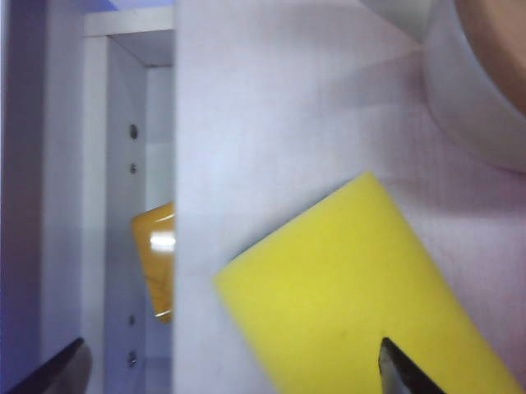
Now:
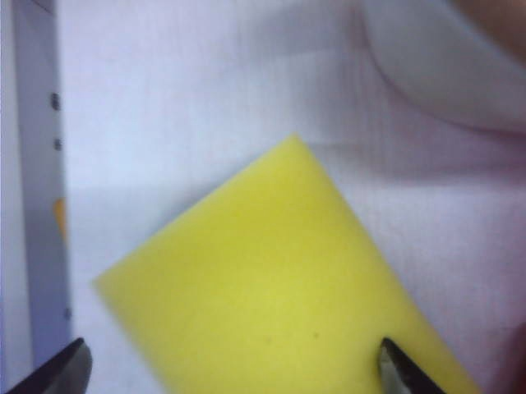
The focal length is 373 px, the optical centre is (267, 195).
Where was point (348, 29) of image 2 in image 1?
[408, 89]
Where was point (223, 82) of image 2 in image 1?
[305, 128]
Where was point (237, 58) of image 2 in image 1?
[317, 110]
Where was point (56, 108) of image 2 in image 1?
[134, 138]
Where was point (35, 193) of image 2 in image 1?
[115, 210]
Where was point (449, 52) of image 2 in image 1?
[501, 125]
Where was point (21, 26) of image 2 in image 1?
[112, 68]
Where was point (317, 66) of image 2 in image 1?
[382, 117]
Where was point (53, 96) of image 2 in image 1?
[131, 127]
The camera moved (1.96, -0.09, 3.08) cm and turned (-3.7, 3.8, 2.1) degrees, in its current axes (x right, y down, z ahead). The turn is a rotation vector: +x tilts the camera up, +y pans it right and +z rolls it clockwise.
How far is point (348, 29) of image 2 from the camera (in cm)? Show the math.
Match in image 1: (408, 89)
Lens distortion: small
With the camera's turn undone = (408, 89) rotated by (3.7, -3.8, -2.1) degrees = (379, 60)
Parallax in x = 379 - 348 = 31 px
Pixels from centre = 379 - 267 = 112 px
Depth = (focal length · move right - pixels from centre · move ahead) / parallax = (373 · 1.96 - 112 · 3.08) / 31 = (731.08 - 344.96) / 31 = 386.12 / 31 = 12.5 cm
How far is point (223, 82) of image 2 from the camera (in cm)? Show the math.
Match in image 1: (305, 128)
Lens distortion: small
With the camera's turn undone = (305, 128) rotated by (3.7, -3.8, -2.1) degrees = (278, 102)
Parallax in x = 278 - 223 = 55 px
Pixels from centre = 278 - 267 = 11 px
Depth = (focal length · move right - pixels from centre · move ahead) / parallax = (373 · 1.96 - 11 · 3.08) / 55 = (731.08 - 33.88) / 55 = 697.2 / 55 = 12.7 cm
